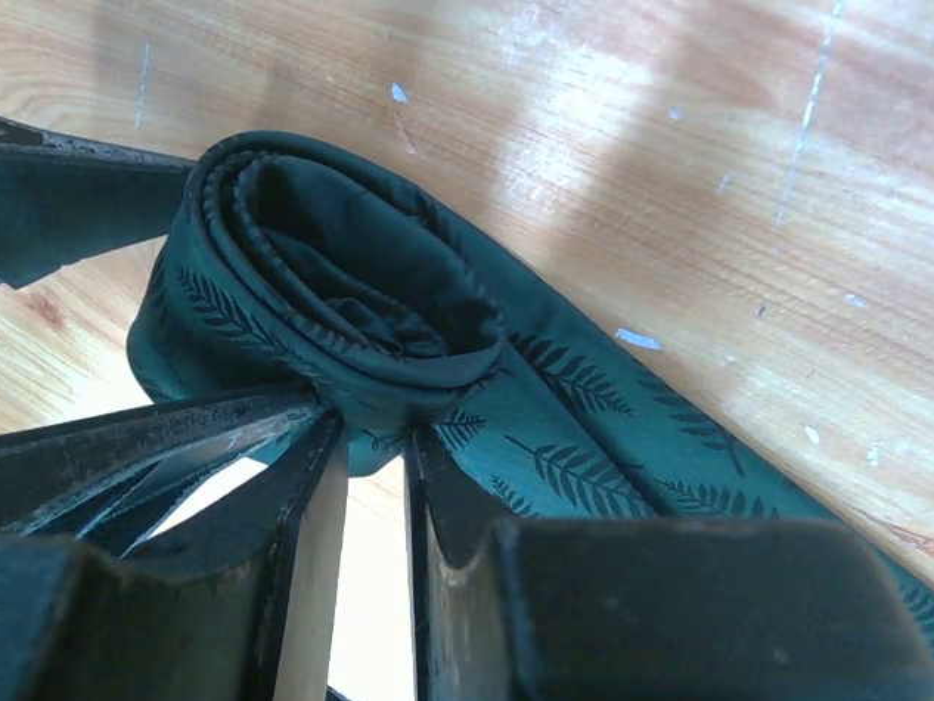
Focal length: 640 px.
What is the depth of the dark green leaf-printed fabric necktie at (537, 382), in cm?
12.9
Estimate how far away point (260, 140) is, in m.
0.126
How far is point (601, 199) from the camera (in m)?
0.121
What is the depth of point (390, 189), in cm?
13.4
